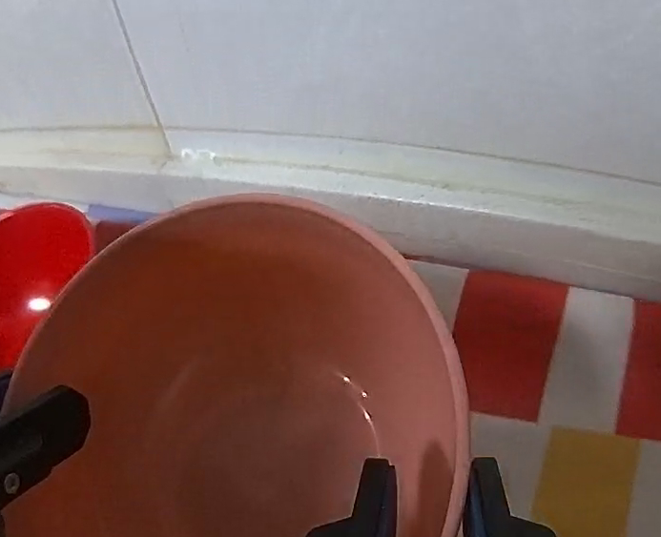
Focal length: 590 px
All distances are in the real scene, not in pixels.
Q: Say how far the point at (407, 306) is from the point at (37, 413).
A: 9.0 cm
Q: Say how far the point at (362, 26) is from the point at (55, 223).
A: 16.6 cm
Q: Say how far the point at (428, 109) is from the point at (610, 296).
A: 10.6 cm
